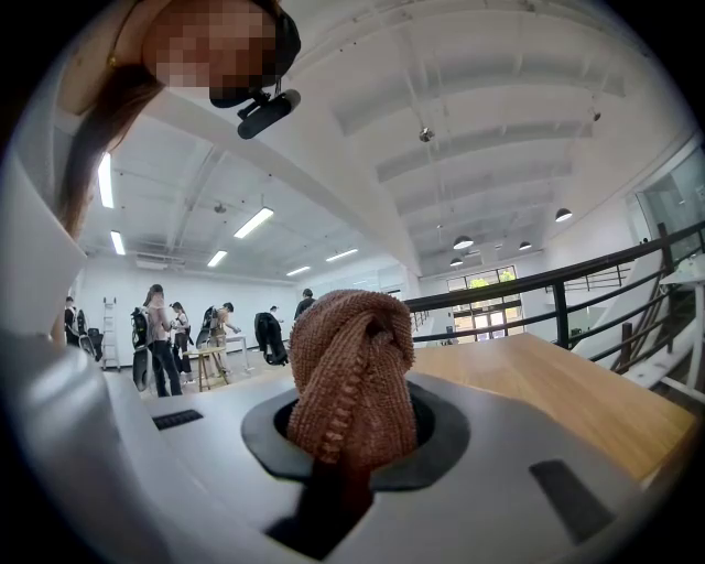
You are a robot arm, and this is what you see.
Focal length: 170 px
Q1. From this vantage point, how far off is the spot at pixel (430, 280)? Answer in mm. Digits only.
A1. 6932

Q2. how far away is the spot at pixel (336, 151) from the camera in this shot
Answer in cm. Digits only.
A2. 187.1

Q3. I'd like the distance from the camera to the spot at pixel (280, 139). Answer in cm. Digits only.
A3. 101.7

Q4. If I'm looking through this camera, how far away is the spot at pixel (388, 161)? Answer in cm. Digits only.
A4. 298.2

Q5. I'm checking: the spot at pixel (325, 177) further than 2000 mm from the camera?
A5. no

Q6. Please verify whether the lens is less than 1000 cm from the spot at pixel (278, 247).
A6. yes

